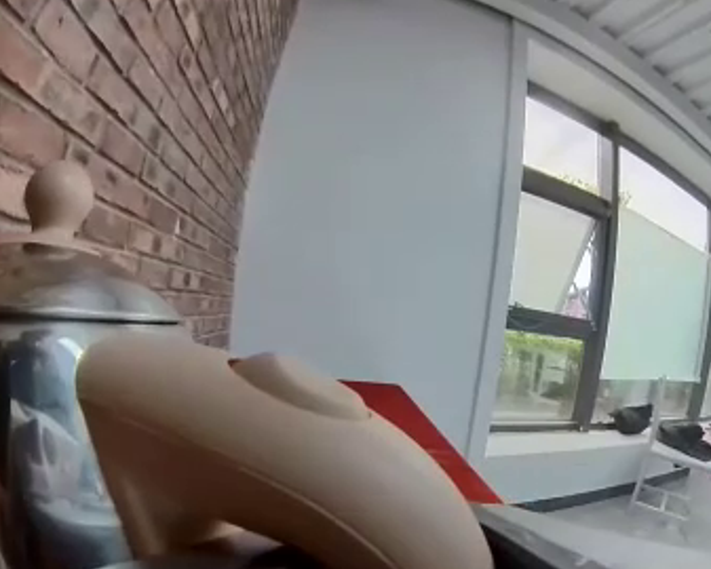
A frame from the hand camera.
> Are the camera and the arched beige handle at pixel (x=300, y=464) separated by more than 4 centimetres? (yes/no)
Yes
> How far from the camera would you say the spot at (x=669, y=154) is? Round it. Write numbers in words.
One hundred seventy-seven centimetres
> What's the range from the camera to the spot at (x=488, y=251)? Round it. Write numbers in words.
One hundred thirty-three centimetres
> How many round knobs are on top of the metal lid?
Just one.
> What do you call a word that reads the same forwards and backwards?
It is called a palindrome.
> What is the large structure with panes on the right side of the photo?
It is a window with dark frames.
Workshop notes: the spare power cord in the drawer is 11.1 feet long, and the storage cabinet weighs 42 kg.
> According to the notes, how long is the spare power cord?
The spare power cord is 11.1 feet long.
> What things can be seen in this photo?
There is a shiny metal kettle with a beige handle, a brick wall, a pale wall panel, a red flat object, a window, a white chair and some dark items near the window.
